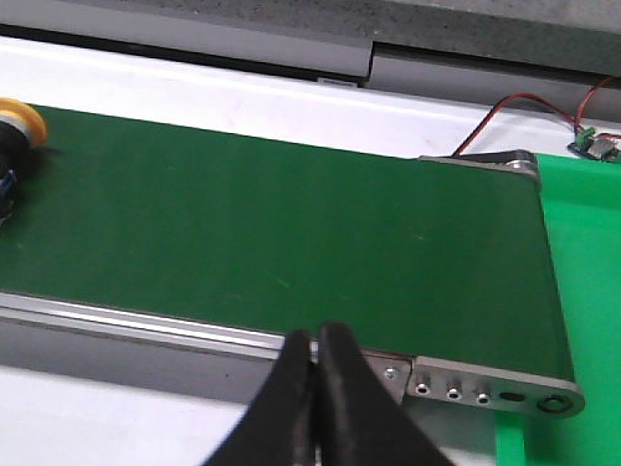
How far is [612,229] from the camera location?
455mm

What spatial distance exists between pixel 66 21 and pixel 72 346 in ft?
1.148

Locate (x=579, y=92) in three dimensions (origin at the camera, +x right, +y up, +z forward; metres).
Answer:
(0.238, 0.124, 0.540)

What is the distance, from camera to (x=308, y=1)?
0.501 meters

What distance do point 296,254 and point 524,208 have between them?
5.64 inches

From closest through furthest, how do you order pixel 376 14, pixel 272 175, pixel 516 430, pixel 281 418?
pixel 281 418 → pixel 516 430 → pixel 272 175 → pixel 376 14

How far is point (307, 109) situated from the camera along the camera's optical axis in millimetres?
536

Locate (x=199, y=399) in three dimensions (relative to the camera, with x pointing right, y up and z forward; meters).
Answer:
(-0.062, -0.092, 0.344)

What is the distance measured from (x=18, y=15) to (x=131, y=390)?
39.7 centimetres

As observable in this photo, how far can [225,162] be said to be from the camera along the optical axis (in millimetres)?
377

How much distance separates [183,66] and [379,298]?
353 mm

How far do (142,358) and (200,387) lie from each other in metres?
0.038

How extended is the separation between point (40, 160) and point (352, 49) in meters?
0.296

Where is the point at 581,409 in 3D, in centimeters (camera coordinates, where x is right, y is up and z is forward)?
(12.6, -8.2, 29.1)

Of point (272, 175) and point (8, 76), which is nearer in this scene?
point (272, 175)

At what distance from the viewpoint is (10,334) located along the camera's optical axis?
34.4 centimetres

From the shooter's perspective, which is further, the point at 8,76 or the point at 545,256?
the point at 8,76

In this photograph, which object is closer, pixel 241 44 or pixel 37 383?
pixel 37 383

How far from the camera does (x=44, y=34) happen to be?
1.886ft

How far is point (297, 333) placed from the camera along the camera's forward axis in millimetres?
108

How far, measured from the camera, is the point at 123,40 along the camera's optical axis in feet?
1.864

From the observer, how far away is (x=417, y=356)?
11.47 inches

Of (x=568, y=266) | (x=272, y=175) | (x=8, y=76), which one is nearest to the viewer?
(x=272, y=175)
